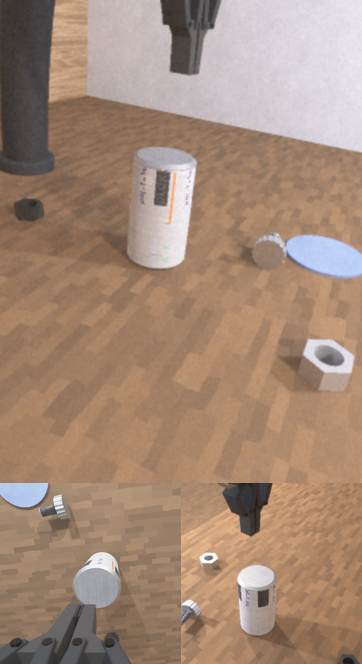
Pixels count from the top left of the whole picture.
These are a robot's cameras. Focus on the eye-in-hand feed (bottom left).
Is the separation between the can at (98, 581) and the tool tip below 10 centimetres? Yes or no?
Yes
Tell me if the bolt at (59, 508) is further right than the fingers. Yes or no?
No
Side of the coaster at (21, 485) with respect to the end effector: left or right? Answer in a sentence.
Relative to my fingers, the coaster at (21, 485) is on my left.
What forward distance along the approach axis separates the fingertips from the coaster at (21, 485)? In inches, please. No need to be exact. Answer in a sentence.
Along the gripper's pointing direction, the coaster at (21, 485) lies ahead of the fingertips by 8 inches.
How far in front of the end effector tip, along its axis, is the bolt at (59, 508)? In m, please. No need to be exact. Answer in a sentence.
To be level with the bolt at (59, 508), the gripper must still advance 0.17 metres.
